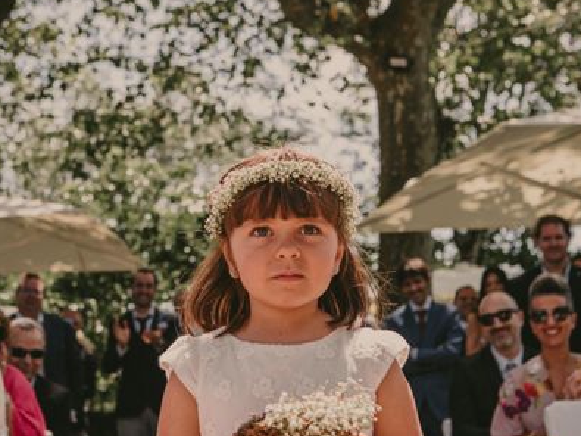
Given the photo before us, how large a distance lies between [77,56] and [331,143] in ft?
36.2

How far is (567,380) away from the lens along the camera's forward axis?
8.24 metres

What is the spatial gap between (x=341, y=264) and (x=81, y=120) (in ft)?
48.8

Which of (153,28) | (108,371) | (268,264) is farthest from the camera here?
(153,28)

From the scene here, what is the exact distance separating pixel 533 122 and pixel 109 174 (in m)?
13.9

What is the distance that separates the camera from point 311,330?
3687mm

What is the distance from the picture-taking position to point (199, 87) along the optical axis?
61.5 ft

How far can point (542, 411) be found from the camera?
832cm

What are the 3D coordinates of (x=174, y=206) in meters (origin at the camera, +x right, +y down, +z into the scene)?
(-1.69, -0.16, 23.30)

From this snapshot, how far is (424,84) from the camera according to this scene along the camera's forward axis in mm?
14295

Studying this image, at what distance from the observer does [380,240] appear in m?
14.7

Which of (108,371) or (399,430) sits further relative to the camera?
(108,371)

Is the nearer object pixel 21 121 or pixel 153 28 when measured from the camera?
pixel 153 28

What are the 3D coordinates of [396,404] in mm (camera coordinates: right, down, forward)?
(236, 414, 3558)

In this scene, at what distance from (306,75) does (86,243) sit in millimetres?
4313

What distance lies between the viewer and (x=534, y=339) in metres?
10.8

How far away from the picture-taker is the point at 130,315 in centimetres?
1347

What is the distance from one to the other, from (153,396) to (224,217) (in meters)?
9.24

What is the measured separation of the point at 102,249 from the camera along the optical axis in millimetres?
13483

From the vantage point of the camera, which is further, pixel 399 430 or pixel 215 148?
pixel 215 148

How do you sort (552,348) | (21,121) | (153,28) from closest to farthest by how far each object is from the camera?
(552,348)
(153,28)
(21,121)

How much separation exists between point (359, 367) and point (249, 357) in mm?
251

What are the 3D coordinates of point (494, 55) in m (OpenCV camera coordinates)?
(2.21, -1.76, 17.41)
